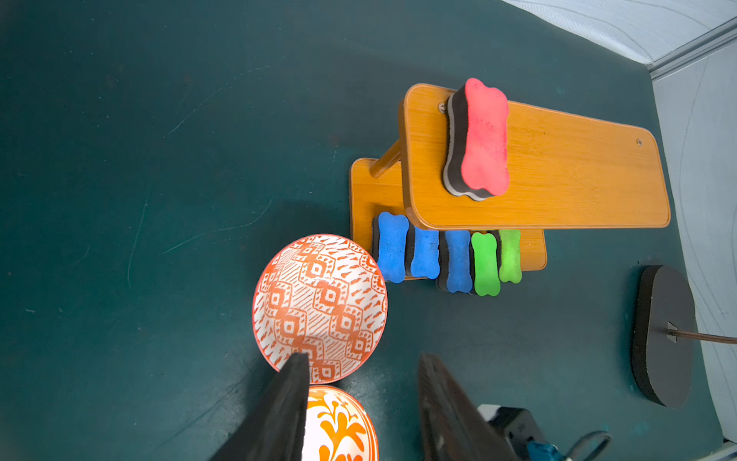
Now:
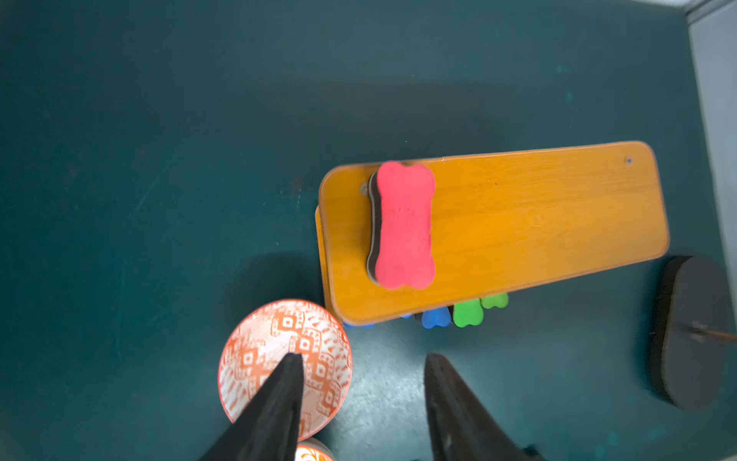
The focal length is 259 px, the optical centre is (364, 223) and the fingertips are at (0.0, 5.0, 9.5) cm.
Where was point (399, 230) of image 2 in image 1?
[481, 138]
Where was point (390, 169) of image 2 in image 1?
[474, 84]
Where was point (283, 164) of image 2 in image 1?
[322, 117]
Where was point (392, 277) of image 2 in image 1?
[474, 178]
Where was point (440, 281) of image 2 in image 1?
[501, 205]
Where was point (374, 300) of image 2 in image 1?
[447, 209]
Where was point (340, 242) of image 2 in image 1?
[420, 149]
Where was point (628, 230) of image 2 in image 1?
[641, 199]
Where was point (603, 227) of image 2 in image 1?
[623, 191]
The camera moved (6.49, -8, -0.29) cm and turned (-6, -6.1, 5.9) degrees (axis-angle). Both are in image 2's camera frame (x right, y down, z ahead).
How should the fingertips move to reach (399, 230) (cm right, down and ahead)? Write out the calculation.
In image 1: (481, 138)
Lens distortion: small
With the camera's turn undone = (481, 138) rotated by (6, 6.1, -5.9) degrees = (510, 86)
Disparity in y = 86 - 230 = -144 px
Pixels from centre = 86 - 223 = -137 px
Depth = (focal length * move down - pixels from centre * move ahead) / disparity = (259 * (-8) - (-137) * (-0.29)) / (-144) = (-2072 - 39.73) / (-144) = -2111.73 / (-144) = 14.7 cm
Right of the camera = (x - centre x) * depth / focal length = (399 - 364) * 14.7 / 259 = 2.0 cm
Down from the camera = (y - centre y) * depth / focal length = (230 - 223) * 14.7 / 259 = 0.4 cm
From the fingertips = (right, down, depth) - fingertips = (2.0, 0.4, 14.7) - (0.0, 5.0, 9.5) = (2.0, -4.6, 5.2) cm
Would closing now pinch that exact spot? no
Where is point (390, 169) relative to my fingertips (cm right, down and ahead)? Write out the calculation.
In image 1: (474, 84)
Lens distortion: small
With the camera's turn undone = (474, 84) rotated by (6, 6.1, -5.9) degrees = (499, 24)
Disparity in y = 24 - 169 = -145 px
Pixels from centre = 24 - 223 = -199 px
Depth = (focal length * move down - pixels from centre * move ahead) / disparity = (259 * (-8) - (-199) * (-0.29)) / (-145) = (-2072 - 57.71) / (-145) = -2129.71 / (-145) = 14.7 cm
Right of the camera: about 1.5 cm
Down from the camera: about -2.9 cm
From the fingertips = (right, down, depth) - fingertips = (1.5, -2.9, 14.7) - (0.0, 5.0, 9.5) = (1.5, -7.9, 5.2) cm
Would closing now pinch that exact spot? no
